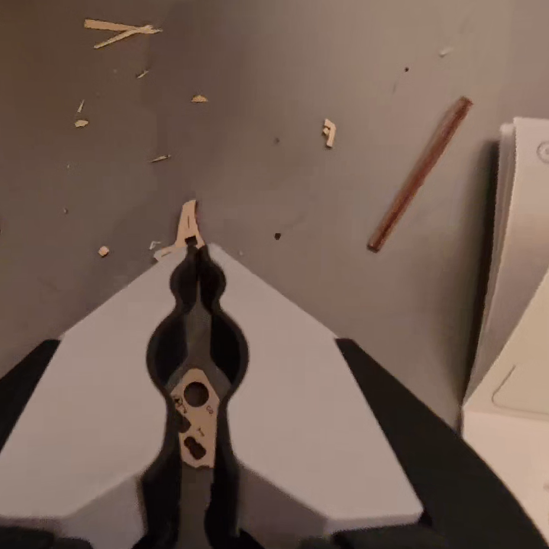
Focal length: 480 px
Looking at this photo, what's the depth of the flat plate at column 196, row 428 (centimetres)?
14.9 centimeters
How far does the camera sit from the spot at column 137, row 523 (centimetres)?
6.9 centimeters
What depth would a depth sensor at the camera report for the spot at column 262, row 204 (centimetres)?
16.1 centimeters
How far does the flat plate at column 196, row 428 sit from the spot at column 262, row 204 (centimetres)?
7.6 centimeters
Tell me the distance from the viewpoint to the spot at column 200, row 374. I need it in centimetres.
15.0 centimeters
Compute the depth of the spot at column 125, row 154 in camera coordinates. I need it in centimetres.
15.9 centimeters
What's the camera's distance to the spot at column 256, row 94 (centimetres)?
16.4 centimeters
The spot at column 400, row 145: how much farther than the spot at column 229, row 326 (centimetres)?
6.2 centimeters
